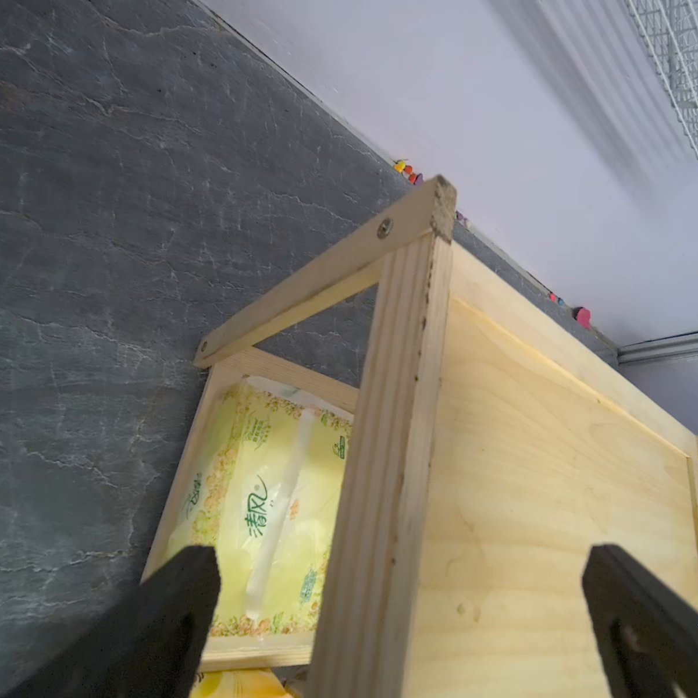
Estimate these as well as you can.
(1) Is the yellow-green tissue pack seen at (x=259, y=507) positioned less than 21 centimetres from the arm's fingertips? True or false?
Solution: true
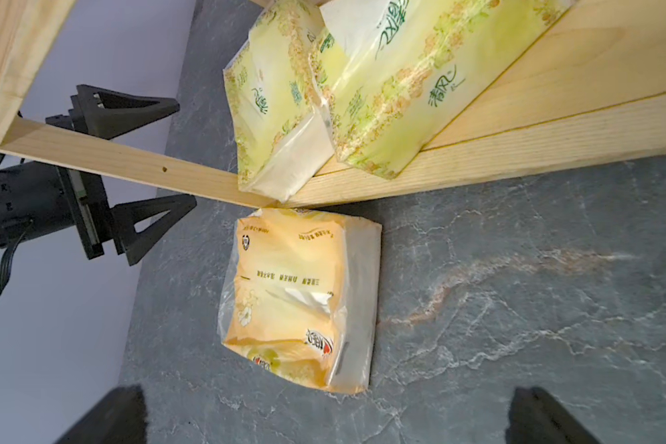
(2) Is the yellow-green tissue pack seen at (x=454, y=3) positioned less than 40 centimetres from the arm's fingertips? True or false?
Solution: true
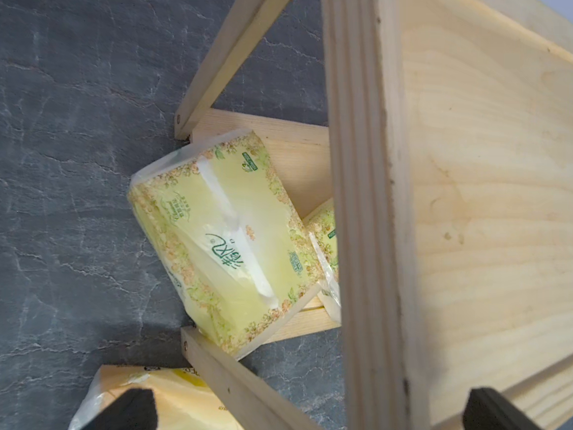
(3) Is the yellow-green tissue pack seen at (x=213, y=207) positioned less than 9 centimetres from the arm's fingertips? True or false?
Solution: false
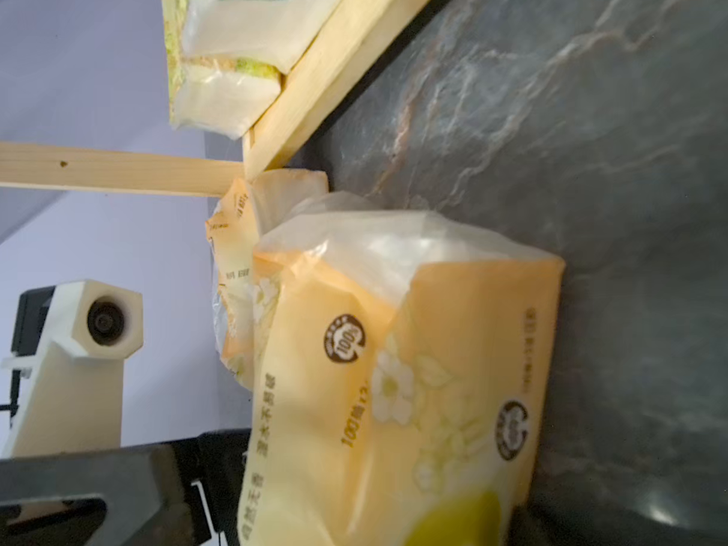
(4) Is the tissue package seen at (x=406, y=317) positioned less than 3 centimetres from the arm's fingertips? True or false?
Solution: false
